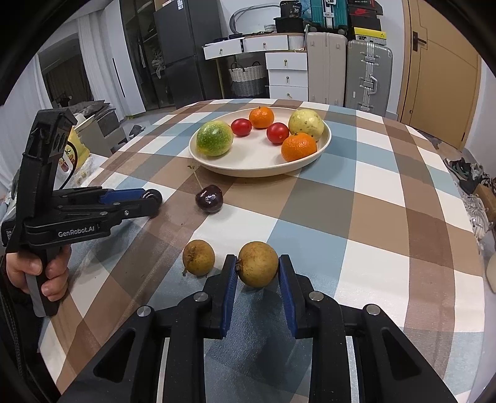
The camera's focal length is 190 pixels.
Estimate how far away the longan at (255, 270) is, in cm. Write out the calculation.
Physical size ≈ 3.1 cm
Edges: (252, 287), (262, 241)
Apparent size = sqrt((262 - 252)^2 + (287 - 241)^2) = 47 px
Depth = focal length * physical size / apparent size = 190 * 3.1 / 47 = 12.5 cm
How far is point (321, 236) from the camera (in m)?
0.168
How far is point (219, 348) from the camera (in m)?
0.112
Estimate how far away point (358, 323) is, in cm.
6.2
